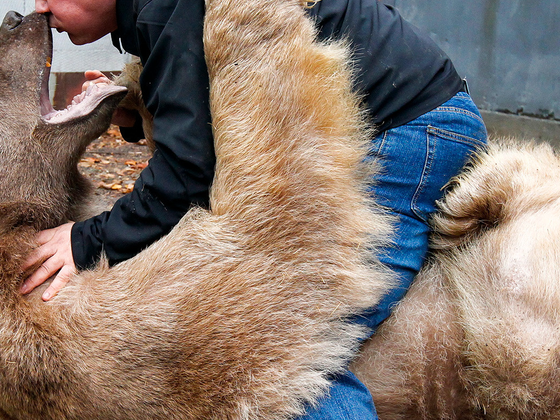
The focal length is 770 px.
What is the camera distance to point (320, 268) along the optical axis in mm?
2523

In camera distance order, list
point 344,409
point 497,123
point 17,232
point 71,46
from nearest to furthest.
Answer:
1. point 344,409
2. point 17,232
3. point 497,123
4. point 71,46

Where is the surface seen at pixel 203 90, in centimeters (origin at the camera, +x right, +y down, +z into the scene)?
(-27, -41, 263)

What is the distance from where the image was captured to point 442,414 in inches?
103

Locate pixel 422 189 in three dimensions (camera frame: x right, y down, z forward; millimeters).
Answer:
(516, -77, 2813)

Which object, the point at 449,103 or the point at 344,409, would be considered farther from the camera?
the point at 449,103

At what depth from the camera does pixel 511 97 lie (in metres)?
8.42

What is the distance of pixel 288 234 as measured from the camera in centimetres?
253

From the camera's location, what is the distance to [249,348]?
97.0 inches

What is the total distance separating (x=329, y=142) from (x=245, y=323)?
66 centimetres

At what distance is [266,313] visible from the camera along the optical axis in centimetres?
248

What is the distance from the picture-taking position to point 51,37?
3203mm

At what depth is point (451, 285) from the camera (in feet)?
9.14

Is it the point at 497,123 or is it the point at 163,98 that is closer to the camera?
the point at 163,98

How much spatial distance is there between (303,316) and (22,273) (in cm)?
103

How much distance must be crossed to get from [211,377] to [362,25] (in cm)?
137

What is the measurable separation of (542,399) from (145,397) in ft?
4.12

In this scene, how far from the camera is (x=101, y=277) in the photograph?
263cm

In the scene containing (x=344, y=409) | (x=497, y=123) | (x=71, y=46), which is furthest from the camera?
(x=71, y=46)

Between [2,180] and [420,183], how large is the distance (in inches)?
62.0

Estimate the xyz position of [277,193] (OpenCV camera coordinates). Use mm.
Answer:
(-10, -55, 2517)

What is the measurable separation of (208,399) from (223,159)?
79cm
